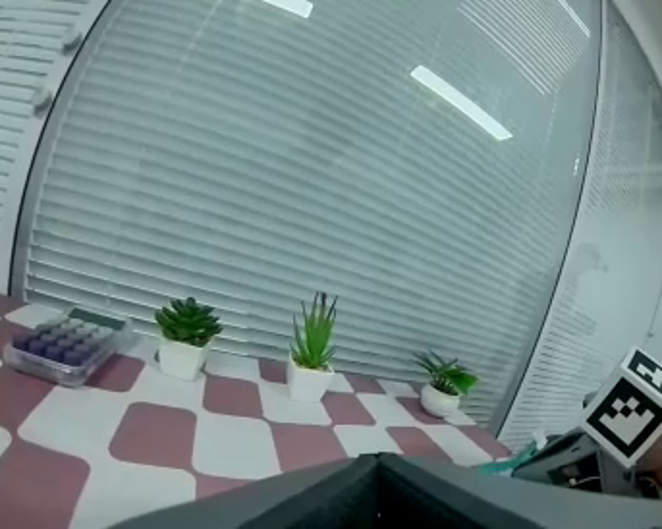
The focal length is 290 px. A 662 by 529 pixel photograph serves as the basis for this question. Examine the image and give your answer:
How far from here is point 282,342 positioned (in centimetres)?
46.9

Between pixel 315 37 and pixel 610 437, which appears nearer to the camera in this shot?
pixel 610 437

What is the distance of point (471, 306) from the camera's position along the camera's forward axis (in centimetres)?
57.2

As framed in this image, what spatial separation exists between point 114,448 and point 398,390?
16.31 inches

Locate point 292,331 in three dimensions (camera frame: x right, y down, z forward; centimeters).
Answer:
(-6.5, 10.9, 47.3)

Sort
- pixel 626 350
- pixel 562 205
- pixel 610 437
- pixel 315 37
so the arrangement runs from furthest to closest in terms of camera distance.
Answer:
1. pixel 626 350
2. pixel 562 205
3. pixel 315 37
4. pixel 610 437

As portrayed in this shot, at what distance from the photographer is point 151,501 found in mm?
140

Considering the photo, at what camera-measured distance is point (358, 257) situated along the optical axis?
1.612 feet

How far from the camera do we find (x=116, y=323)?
0.324 meters

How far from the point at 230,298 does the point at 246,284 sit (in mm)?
31

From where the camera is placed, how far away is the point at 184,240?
16.33 inches

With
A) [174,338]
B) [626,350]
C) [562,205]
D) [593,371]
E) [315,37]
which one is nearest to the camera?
[174,338]

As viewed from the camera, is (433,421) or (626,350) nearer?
(433,421)

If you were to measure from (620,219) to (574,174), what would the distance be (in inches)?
14.29

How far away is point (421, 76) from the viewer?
48.8 centimetres

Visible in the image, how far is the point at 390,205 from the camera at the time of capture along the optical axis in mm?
498

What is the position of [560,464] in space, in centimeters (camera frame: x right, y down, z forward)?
(21.3, 18.5, 18.3)

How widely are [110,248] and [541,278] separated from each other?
0.884 meters

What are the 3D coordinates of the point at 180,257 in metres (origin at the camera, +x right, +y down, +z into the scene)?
(-0.221, -0.013, 0.415)

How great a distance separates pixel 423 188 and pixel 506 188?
221 mm

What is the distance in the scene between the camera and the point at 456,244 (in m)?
0.544

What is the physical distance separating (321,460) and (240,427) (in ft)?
0.276
